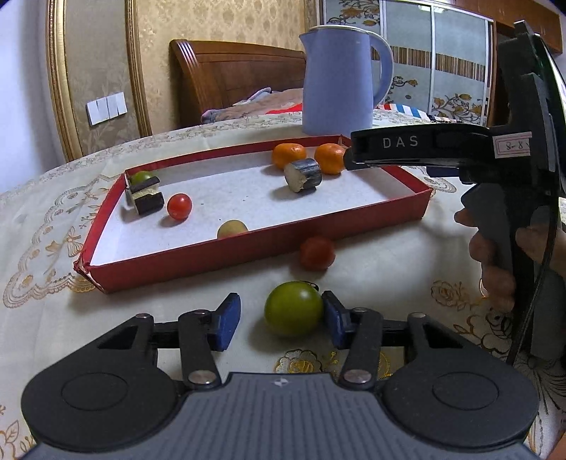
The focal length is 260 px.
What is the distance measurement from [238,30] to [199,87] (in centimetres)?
72.1

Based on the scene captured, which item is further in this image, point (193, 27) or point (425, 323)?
point (193, 27)

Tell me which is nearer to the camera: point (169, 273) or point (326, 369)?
point (326, 369)

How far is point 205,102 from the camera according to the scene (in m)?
1.134

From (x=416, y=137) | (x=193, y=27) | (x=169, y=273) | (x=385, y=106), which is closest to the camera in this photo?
(x=416, y=137)

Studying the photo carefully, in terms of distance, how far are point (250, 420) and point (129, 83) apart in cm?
117.1

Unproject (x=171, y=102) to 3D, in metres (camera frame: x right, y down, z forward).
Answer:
(-0.526, -0.647, 1.092)

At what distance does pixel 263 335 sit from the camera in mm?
154

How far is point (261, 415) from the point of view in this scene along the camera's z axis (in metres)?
0.048

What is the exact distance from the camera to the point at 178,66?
3.452 ft

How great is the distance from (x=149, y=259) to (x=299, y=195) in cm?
17.7

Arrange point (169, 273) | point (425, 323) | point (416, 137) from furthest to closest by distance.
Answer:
1. point (169, 273)
2. point (416, 137)
3. point (425, 323)

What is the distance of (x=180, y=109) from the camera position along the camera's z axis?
1.157 meters

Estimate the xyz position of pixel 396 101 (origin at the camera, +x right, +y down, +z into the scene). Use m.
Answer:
(1.581, -1.825, 3.026)

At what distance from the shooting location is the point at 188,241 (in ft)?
0.761

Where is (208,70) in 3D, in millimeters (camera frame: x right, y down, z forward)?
(-366, -851, 1143)

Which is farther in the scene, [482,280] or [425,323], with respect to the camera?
[482,280]

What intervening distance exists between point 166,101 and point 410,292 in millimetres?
1291

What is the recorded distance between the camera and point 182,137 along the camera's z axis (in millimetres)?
546

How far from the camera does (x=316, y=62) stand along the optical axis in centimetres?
42.3

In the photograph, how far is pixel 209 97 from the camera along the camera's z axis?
1162mm

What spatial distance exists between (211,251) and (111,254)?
0.113 meters

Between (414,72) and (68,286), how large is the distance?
12.604 ft
